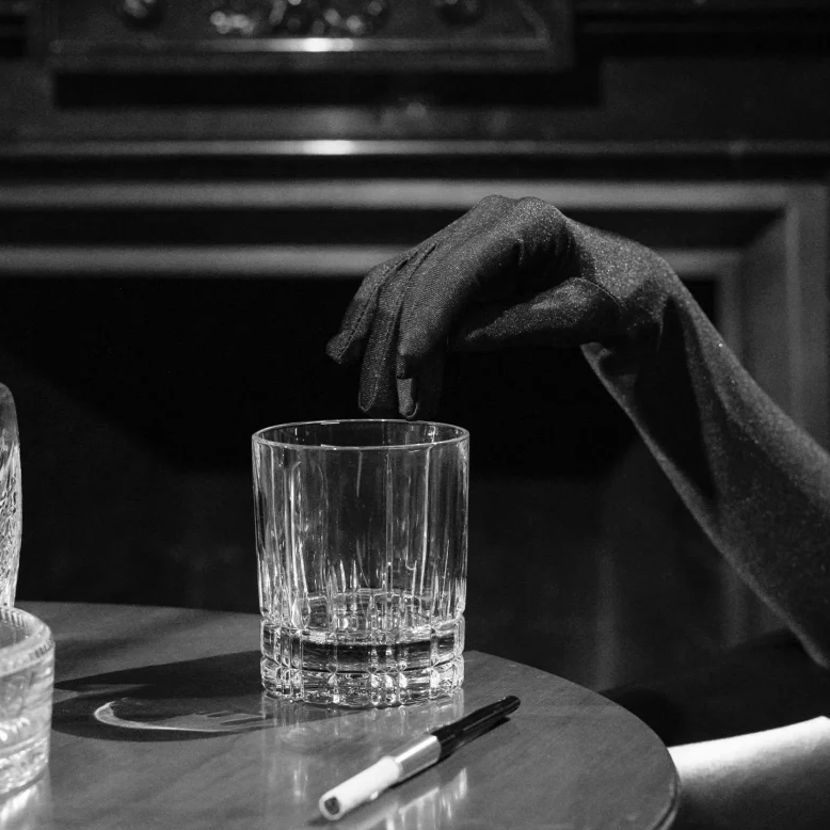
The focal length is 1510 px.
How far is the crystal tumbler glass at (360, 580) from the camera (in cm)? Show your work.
Opposite edges: (364, 418), (364, 708)
Actual span ≈ 12.9 cm
Apparent span = 708 − 418 = 290 px
Depth = focal length × actual span ÷ apparent span = 1510 × 12.9 ÷ 290 = 67.2 cm
